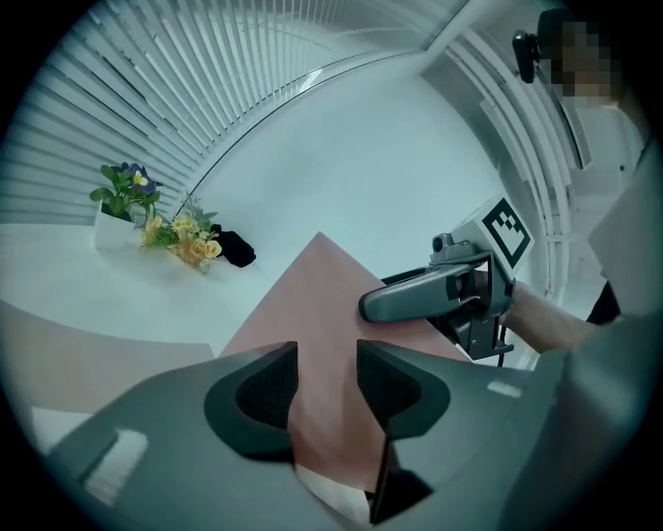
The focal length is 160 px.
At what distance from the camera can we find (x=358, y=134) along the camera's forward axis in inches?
26.13

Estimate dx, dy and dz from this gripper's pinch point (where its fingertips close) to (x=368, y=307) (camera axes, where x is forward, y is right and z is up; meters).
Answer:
(0.006, 0.019, 0.019)

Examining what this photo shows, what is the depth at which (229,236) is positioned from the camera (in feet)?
1.809

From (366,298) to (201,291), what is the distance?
13.64 inches

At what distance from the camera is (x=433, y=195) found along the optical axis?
2.592ft

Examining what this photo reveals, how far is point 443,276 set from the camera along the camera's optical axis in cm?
10.6

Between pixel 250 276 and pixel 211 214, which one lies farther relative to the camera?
pixel 250 276

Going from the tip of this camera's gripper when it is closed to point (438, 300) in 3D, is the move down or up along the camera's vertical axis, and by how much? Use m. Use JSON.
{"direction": "up", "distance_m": 0.024}

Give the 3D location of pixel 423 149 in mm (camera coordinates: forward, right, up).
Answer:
(749, 548, 683)

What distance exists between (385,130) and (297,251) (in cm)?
81.8

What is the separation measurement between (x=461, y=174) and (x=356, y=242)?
952mm

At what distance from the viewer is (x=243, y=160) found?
15.82 inches

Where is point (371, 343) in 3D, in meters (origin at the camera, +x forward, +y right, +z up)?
(0.091, 0.024, -0.051)

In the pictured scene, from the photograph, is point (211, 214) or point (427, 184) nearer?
point (211, 214)

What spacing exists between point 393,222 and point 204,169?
0.790m

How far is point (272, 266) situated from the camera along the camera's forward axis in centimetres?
67.5

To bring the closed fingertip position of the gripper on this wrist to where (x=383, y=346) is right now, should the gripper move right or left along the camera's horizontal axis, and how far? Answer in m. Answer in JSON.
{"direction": "right", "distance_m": 0.022}

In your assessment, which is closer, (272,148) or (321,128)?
(272,148)

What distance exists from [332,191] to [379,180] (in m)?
0.255

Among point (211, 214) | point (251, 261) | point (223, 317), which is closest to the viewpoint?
point (223, 317)

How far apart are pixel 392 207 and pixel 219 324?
821 millimetres

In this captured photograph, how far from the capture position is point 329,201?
0.684m

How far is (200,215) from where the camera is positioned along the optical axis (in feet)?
1.024

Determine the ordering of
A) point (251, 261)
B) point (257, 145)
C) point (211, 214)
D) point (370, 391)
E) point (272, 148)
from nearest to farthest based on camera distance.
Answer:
point (370, 391)
point (211, 214)
point (257, 145)
point (272, 148)
point (251, 261)

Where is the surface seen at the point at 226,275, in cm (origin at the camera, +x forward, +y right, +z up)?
(41.7, -31.9, -3.9)

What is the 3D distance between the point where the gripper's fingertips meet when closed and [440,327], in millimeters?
135

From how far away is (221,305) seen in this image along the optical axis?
0.974 ft
